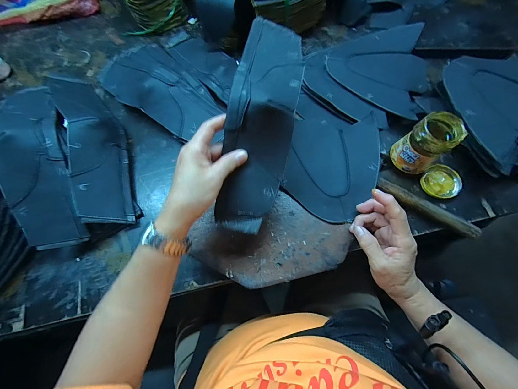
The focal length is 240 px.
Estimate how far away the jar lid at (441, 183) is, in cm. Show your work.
Endpoints: (419, 182), (462, 182)
Real span ≈ 7.2 cm
Span in pixels = 462 - 419 = 43 px
Depth = focal length × real span / span in pixels = 240 × 7.2 / 43 = 40.2 cm
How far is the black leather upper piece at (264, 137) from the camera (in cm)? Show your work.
Endpoints: (277, 24), (240, 231)
Real span ≈ 28.2 cm
Span in pixels = √((277 - 240)² + (231 - 24)²) = 210 px
Depth = focal length × real span / span in pixels = 240 × 28.2 / 210 = 32.2 cm
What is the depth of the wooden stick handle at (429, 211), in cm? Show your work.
Endpoints: (377, 181), (480, 235)
Real span ≈ 18.3 cm
Span in pixels = √((480 - 377)² + (235 - 181)²) = 116 px
Depth = focal length × real span / span in pixels = 240 × 18.3 / 116 = 37.9 cm
